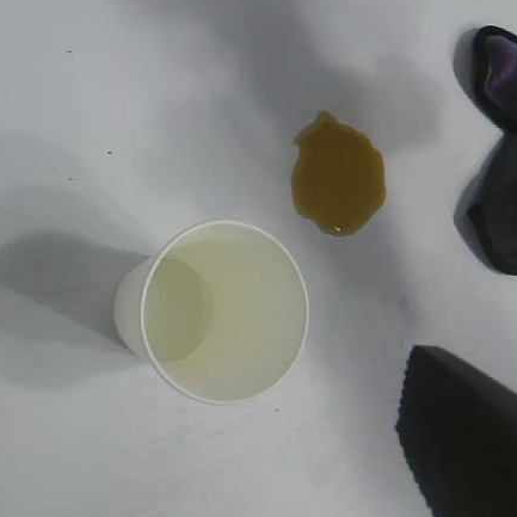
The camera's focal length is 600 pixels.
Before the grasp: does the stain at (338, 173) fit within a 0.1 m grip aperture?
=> Yes.
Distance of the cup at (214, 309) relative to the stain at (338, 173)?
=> Close to 0.111 m.
